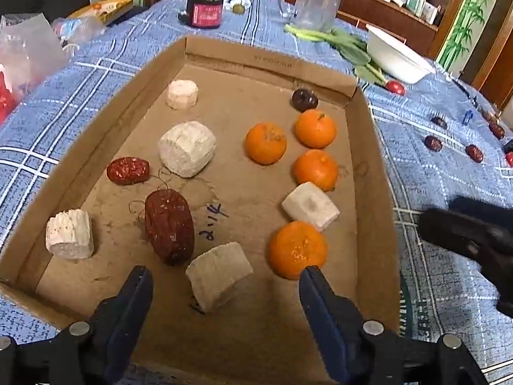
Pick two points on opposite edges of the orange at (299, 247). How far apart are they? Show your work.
Physical size ≈ 3.5 cm
Endpoints: (269, 263), (323, 235)
Size in pixels = sqrt((323 - 269)^2 + (263 - 235)^2) = 61 px
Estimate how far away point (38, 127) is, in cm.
20.4
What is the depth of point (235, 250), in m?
0.144
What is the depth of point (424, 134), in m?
0.311
